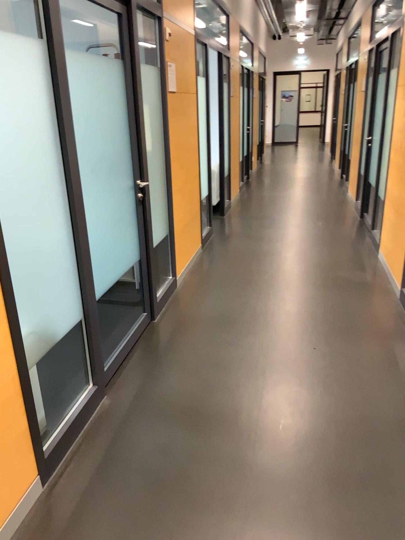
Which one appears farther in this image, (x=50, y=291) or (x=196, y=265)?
(x=196, y=265)

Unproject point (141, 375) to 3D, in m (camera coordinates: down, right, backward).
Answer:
(0.65, -0.35, -2.62)

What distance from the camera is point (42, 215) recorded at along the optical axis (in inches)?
71.6

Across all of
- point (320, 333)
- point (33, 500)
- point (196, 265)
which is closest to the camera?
point (33, 500)

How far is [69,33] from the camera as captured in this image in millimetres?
3627

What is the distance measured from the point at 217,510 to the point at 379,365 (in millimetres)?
1382

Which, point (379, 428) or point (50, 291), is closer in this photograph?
point (50, 291)

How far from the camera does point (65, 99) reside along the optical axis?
1.93 m

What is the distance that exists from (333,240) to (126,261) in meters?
2.87

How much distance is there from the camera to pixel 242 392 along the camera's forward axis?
7.99ft

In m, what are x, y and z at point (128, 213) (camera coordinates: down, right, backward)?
(-0.32, -0.46, -2.81)

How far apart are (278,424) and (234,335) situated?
91cm

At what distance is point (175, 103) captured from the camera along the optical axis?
3.73m

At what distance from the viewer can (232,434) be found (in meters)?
2.12

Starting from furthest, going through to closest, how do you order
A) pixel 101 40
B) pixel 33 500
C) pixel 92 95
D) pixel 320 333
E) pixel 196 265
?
pixel 196 265
pixel 101 40
pixel 320 333
pixel 92 95
pixel 33 500

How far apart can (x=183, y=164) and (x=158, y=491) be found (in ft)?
9.12

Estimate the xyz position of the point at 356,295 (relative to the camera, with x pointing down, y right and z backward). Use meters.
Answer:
(0.25, 1.24, -3.60)

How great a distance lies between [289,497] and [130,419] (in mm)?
858

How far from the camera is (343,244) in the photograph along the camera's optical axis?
4.79 metres

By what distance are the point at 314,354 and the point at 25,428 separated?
5.68 ft

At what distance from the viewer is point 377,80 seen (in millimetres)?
4602

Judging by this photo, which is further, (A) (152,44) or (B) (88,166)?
(A) (152,44)

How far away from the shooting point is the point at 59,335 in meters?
2.02
